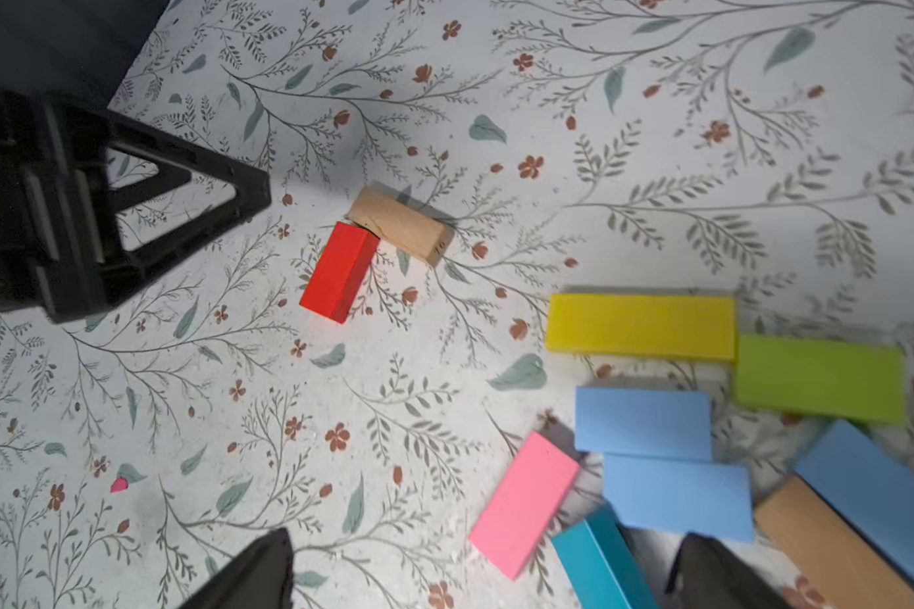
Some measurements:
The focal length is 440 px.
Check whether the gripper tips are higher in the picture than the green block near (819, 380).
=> No.
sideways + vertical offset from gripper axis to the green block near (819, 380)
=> Right 14.0 centimetres, down 2.3 centimetres.
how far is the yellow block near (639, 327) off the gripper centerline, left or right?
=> Right 7.3 centimetres.
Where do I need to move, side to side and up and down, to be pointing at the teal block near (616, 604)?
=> Right 5.1 centimetres, down 9.3 centimetres.
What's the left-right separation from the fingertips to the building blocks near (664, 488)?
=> Right 7.7 centimetres.
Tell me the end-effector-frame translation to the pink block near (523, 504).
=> Right 1.5 centimetres, down 8.7 centimetres, forward 9.0 centimetres.
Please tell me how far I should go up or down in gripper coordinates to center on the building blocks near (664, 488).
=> Down 6.8 centimetres.
